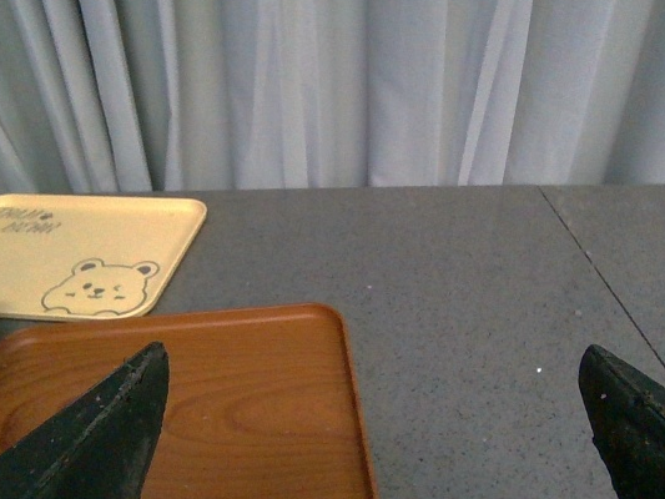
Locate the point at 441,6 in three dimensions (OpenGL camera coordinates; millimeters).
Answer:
(116, 259, -526)

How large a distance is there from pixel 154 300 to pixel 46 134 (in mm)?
338

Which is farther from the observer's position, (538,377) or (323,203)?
(323,203)

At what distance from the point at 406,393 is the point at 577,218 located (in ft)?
1.213

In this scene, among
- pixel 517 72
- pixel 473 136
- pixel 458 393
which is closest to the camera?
pixel 458 393

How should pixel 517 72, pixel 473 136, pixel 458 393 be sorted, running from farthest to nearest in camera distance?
pixel 473 136
pixel 517 72
pixel 458 393

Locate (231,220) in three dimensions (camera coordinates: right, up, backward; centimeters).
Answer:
(-12.7, 3.7, -62.4)

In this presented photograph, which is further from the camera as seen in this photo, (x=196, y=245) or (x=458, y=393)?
(x=196, y=245)

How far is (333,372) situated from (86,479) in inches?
13.58

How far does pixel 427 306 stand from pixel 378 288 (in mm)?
53

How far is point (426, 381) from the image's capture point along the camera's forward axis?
15.82 inches

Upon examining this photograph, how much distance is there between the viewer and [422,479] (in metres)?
0.332

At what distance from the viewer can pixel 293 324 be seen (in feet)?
1.498

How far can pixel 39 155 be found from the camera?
0.678 metres

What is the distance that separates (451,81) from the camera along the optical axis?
1.931 feet

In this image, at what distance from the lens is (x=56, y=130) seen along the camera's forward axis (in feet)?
2.077

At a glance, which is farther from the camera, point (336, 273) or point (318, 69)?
point (318, 69)

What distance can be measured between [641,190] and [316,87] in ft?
1.545

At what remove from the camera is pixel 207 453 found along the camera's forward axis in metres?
0.348

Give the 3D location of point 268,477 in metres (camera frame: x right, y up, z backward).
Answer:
(-0.043, -0.153, -0.333)

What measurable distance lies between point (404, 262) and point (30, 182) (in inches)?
21.05

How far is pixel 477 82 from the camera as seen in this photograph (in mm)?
584

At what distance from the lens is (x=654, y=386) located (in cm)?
8.5
